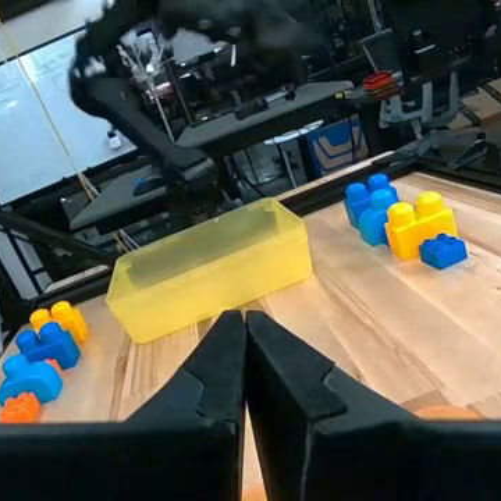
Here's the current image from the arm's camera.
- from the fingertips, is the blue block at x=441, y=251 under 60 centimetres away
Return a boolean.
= true
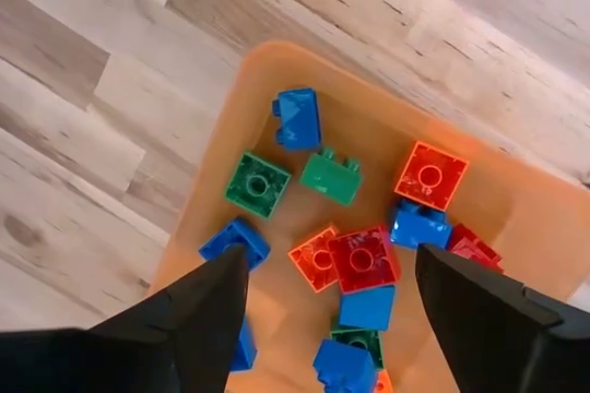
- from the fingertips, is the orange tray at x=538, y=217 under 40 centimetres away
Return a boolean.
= true
